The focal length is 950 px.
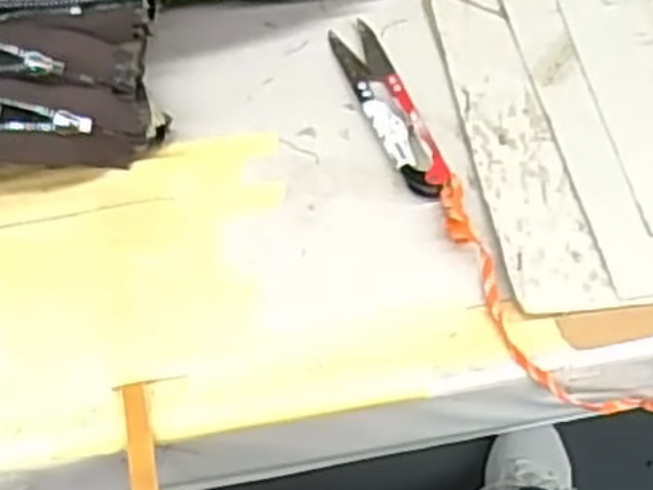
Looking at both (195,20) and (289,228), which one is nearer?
(289,228)

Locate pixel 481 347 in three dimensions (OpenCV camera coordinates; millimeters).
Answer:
(61, 40, 370)

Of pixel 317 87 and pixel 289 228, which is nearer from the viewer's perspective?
pixel 289 228

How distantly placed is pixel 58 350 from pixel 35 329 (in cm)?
1.4

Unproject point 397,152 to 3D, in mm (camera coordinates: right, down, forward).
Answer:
(31, -40, 415)

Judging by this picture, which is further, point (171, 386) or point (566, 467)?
point (566, 467)

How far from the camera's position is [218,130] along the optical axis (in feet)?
1.395

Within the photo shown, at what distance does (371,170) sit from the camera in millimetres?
413

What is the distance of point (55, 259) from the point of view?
389 mm

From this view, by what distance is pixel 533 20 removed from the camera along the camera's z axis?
1.520 ft

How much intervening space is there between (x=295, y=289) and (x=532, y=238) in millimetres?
101

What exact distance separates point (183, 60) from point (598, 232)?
0.666 ft

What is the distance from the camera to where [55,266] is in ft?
1.269

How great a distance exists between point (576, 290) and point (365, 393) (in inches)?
3.82

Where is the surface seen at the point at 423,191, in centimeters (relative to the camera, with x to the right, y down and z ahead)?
(4.2, -2.3, 40.7)

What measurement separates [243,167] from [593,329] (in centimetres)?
16.2

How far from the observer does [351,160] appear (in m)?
0.416

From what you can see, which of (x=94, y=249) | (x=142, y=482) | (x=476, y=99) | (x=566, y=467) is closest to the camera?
(x=142, y=482)

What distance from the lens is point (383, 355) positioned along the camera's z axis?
371mm

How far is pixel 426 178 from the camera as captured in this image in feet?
1.324

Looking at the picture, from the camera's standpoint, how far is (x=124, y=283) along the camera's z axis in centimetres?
38.4

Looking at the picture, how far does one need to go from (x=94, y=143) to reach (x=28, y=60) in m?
0.041

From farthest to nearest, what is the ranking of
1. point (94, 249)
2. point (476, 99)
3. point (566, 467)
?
1. point (566, 467)
2. point (476, 99)
3. point (94, 249)
